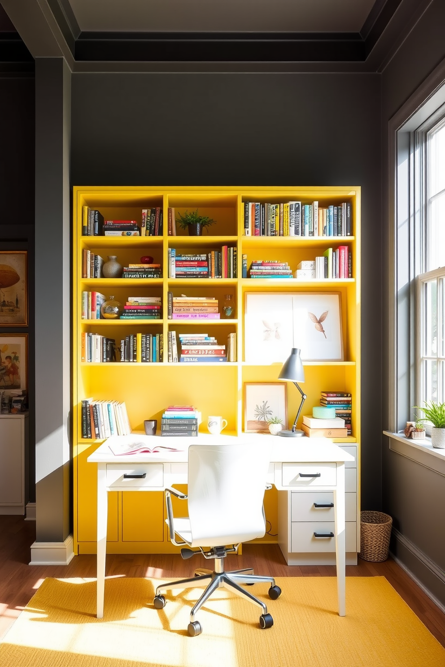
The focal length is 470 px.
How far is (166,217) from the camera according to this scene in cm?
307

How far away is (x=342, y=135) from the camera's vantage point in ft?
11.0

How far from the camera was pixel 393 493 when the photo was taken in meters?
3.12

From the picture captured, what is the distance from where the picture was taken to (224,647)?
214 cm

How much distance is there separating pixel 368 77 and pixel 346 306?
5.37 ft

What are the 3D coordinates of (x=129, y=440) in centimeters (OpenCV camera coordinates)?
(-57, 66, 289)

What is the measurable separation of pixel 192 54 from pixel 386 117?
142 cm

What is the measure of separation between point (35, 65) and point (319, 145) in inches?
78.3

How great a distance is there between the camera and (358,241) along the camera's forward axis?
10.1 feet

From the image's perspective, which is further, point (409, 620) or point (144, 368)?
point (144, 368)

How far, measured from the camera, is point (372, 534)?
2.97 metres

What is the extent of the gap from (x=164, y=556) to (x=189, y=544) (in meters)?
0.97

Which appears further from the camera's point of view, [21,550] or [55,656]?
[21,550]

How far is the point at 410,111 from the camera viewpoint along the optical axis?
284 centimetres

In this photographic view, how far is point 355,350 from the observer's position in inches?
122

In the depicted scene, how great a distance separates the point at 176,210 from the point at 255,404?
1.48 meters

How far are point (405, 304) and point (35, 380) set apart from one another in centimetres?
244

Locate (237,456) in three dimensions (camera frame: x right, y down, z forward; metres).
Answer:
(0.07, 0.57, 2.20)

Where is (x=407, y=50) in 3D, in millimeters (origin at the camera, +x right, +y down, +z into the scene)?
(1133, -1730, 2873)

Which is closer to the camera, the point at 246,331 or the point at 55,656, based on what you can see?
the point at 55,656

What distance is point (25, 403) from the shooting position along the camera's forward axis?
3.85 meters
